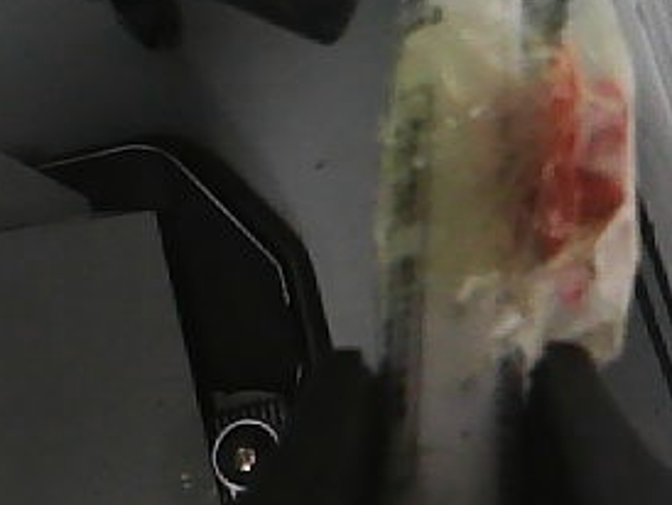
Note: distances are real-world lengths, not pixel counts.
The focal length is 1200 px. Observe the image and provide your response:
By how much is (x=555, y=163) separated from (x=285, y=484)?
0.05 meters

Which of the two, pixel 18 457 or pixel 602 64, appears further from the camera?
pixel 18 457

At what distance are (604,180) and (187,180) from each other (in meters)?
0.91

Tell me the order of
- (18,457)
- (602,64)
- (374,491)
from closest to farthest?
(374,491)
(602,64)
(18,457)

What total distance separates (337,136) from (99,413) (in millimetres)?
450

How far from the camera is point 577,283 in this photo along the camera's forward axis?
0.12 m

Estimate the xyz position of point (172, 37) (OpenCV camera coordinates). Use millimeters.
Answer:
(-156, -205, 1155)

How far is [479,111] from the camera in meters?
0.13

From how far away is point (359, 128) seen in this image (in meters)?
1.14

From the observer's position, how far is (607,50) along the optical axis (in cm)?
13.0

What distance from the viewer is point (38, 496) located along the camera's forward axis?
670 millimetres

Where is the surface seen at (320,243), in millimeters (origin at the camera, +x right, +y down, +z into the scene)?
(-15, -8, 1131)

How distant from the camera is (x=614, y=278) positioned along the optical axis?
0.389 ft

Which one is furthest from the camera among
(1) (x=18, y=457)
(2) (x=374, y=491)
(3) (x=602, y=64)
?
(1) (x=18, y=457)

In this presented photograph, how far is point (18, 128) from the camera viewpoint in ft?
3.79

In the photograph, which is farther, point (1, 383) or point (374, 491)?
point (1, 383)

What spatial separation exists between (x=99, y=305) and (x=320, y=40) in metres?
0.65

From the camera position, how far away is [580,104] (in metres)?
0.12

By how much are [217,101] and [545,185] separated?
1.04 metres

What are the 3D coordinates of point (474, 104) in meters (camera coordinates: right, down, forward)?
(0.015, -0.016, 0.126)

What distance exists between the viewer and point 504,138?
0.12 m
